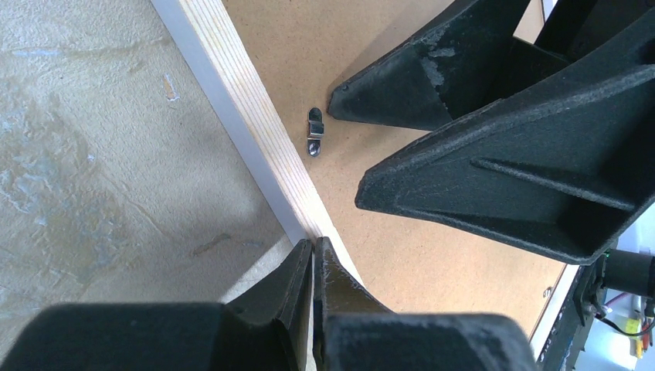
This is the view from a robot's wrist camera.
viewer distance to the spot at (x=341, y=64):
16 centimetres.
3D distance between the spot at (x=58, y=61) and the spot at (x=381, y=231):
16 centimetres.
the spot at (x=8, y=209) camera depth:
10 centimetres.
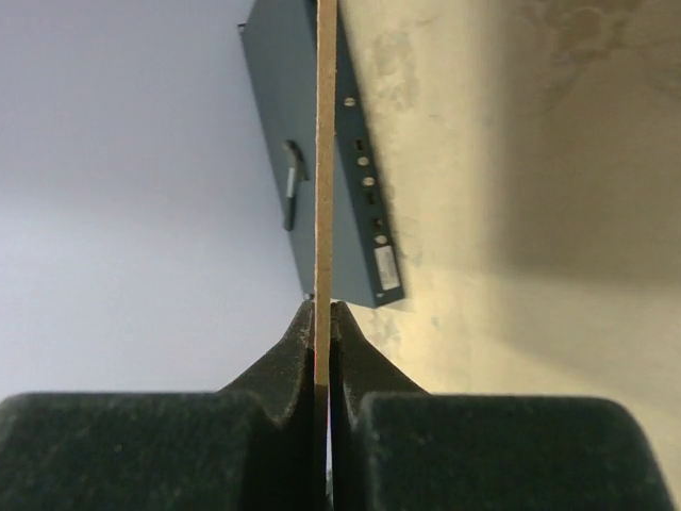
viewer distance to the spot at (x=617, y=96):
27 centimetres.
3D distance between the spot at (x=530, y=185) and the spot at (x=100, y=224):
64 centimetres.
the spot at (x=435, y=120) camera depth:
42 centimetres.
